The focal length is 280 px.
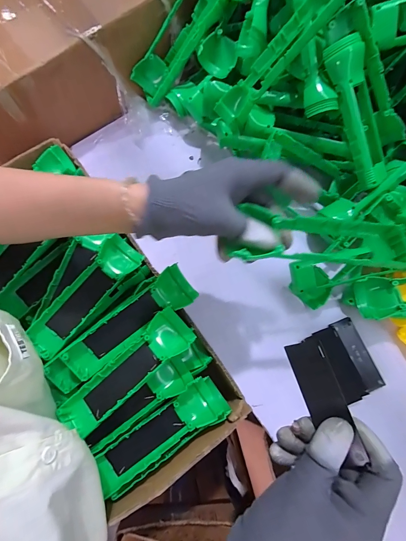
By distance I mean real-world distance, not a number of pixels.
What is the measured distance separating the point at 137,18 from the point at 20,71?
172 millimetres

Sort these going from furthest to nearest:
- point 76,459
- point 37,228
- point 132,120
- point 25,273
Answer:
point 132,120, point 25,273, point 37,228, point 76,459

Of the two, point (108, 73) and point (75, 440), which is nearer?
point (75, 440)

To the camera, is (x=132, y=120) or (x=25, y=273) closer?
(x=25, y=273)

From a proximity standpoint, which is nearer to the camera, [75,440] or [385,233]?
[75,440]

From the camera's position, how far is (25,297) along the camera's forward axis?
0.361m

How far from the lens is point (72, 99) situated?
400mm

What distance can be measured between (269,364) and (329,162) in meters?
0.284

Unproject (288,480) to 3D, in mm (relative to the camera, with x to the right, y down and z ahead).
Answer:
(63, 155, 201)

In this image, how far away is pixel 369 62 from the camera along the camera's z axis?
326mm

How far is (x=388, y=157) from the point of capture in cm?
37.7

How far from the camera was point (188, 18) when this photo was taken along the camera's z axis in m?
0.416

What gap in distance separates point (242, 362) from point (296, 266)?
143mm

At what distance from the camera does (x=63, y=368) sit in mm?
316

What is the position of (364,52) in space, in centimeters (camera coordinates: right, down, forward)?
(17.1, -23.1, 31.4)

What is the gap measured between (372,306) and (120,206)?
1.042 feet

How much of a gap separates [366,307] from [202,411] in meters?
0.235

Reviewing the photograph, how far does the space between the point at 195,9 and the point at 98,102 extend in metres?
0.183

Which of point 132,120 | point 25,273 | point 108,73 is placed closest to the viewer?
point 25,273

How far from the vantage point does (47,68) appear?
1.154ft

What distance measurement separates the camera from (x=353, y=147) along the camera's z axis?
1.122ft

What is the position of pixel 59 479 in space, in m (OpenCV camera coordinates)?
(-0.108, 0.158, 0.200)

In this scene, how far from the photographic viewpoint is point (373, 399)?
1.147ft
